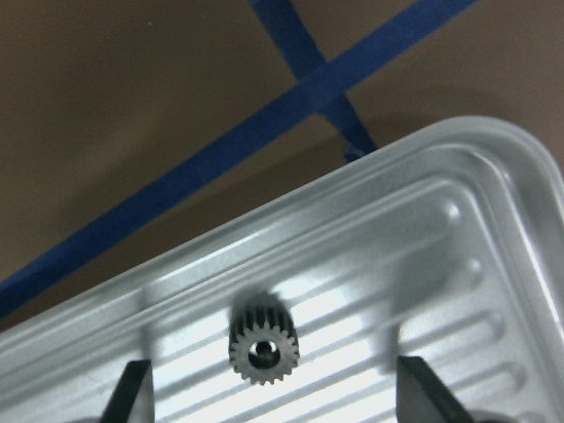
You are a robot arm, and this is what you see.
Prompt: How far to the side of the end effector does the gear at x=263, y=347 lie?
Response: left 4 mm

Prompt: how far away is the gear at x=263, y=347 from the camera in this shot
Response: about 147 mm

